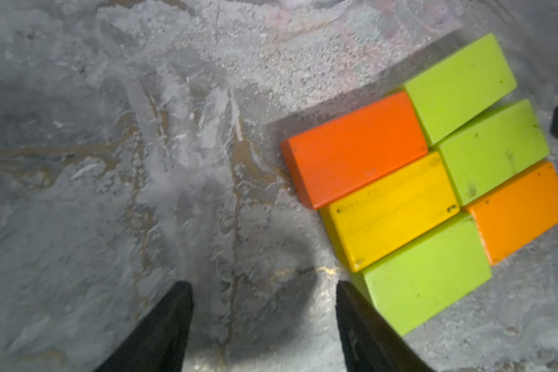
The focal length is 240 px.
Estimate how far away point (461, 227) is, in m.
0.105
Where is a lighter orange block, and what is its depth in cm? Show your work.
Location: (518, 210)
Edges: (503, 184), (536, 238)
Span in the image = √((536 − 503)² + (238 − 184)²) = 63 px
Physical span ≈ 2.8 cm
Distance from the camera = focal length × physical span / span in the image = 240 × 2.8 / 63 = 10.7 cm
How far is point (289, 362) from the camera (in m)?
0.103
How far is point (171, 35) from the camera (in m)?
0.102
